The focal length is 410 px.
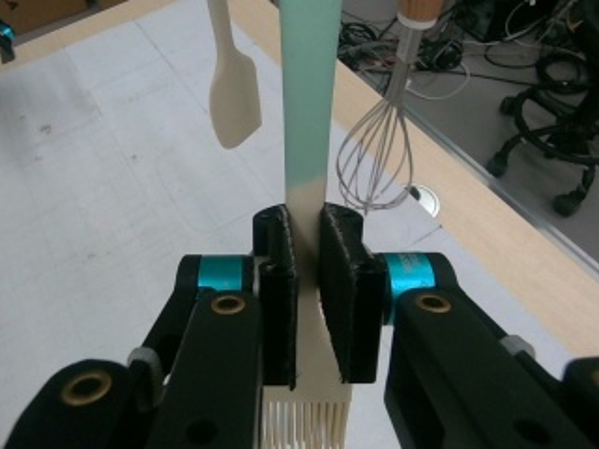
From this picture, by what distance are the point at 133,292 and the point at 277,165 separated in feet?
0.732

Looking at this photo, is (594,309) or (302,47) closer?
(302,47)

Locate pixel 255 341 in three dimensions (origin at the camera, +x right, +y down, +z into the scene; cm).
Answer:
(-0.7, 1.7, 6.0)

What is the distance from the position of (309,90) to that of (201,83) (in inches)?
21.40

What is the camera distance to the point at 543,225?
46.63 inches

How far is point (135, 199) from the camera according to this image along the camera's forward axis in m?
0.479

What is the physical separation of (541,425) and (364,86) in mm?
584

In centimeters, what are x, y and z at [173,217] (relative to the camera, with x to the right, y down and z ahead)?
(-14.8, -0.8, 46.3)

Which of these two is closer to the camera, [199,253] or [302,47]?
[302,47]

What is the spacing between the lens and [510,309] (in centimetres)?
40.3

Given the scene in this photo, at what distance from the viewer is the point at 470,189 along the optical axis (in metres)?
0.498

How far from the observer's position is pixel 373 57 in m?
1.580

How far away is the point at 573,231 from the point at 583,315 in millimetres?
893

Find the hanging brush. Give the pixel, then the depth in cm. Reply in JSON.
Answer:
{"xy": [309, 113], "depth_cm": 9.3}

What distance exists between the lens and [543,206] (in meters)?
1.215

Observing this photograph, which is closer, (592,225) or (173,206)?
(173,206)

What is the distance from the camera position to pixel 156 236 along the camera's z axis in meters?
0.451

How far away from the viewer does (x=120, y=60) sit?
0.618 meters
